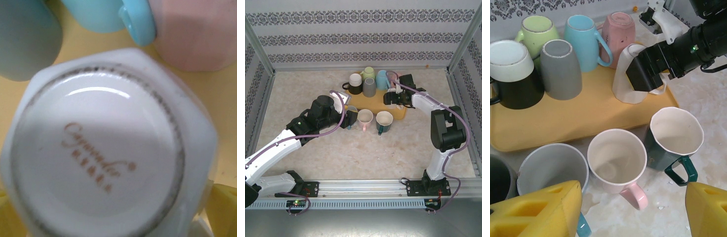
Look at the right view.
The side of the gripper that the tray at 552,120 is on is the left.
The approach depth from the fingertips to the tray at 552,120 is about 27.2 centimeters.
